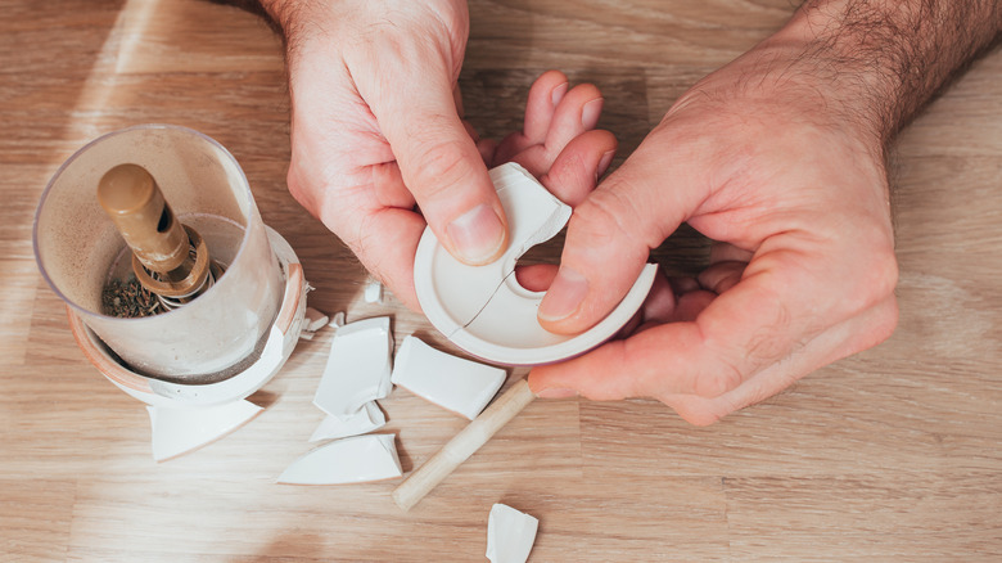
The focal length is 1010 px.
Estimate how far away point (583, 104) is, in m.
0.410
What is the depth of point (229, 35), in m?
0.463
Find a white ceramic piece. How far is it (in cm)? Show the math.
Position in the image: (499, 292)
Edge pixels: (416, 253), (624, 323)
Size in pixels = sqrt((624 - 416)**2 + (323 - 253)**2) = 219 px
Real size ~ 8.1 cm
Distance from the camera = focal length * real size / size in pixels = 1010 * 8.1 / 219 = 37.4 cm
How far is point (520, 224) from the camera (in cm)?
37.6
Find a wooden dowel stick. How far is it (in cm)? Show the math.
Position in the image: (463, 445)
Edge pixels: (397, 504), (528, 387)
Size in pixels = sqrt((528 - 397)**2 + (504 - 387)**2) = 176 px
Real size ~ 6.6 cm
Distance from the camera = focal length * real size / size in pixels = 1010 * 6.6 / 176 = 37.9 cm
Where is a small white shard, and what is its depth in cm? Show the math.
Position in the image: (347, 462)
Edge pixels: (279, 476), (396, 454)
Size in pixels = sqrt((396 - 279)**2 + (476 - 454)**2) = 119 px
Real size ~ 4.5 cm
Distance from the camera = focal length * real size / size in pixels = 1010 * 4.5 / 119 = 38.2 cm
